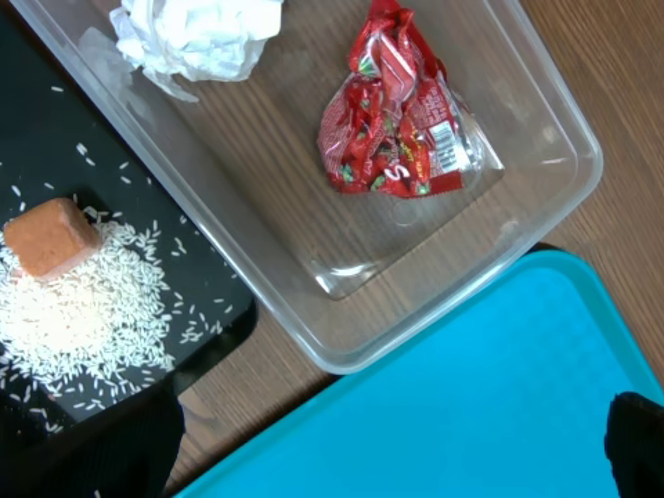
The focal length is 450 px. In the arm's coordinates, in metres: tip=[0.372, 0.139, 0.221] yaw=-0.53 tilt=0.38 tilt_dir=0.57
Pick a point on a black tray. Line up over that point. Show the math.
Black tray: at (24, 123)
Where the gripper would land: (337, 261)
Offset right in the image ~ -0.190 m
Offset up in the image ~ 0.088 m
Image right, in the arm's axes = (cos(yaw), sin(yaw)) = (cos(-0.53), sin(-0.53)) = (0.863, -0.506)
Image up, in the arm's axes = (-sin(yaw), cos(yaw)) = (0.506, 0.863)
Move = offset right * image right + offset up * image up = -0.190 * (0.863, -0.506) + 0.088 * (0.506, 0.863) = (-0.119, 0.172) m
Target = tip + move = (0.372, 0.139) + (-0.119, 0.172) = (0.253, 0.311) m
Distance to move = sqrt((-0.119)**2 + 0.172**2) = 0.209 m
Lined up already (within 0.02 m)? 0.209 >= 0.02, so no
